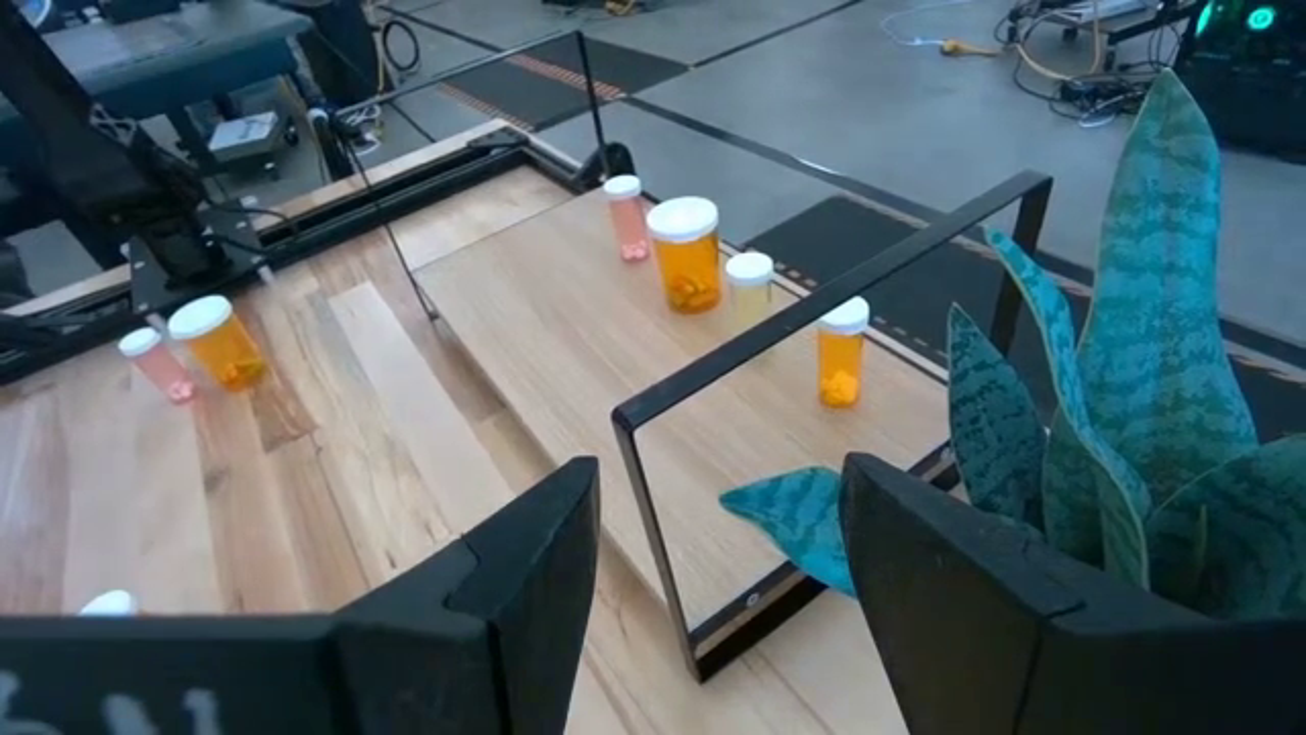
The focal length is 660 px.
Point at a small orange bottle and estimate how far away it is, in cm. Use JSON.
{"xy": [207, 327], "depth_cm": 50.4}
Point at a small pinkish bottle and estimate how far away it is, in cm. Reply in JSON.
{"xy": [623, 190], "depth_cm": 47.9}
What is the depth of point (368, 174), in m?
0.82
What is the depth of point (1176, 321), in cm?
19.8
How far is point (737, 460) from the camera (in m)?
0.35
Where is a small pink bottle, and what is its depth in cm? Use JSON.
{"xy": [143, 348], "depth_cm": 50.9}
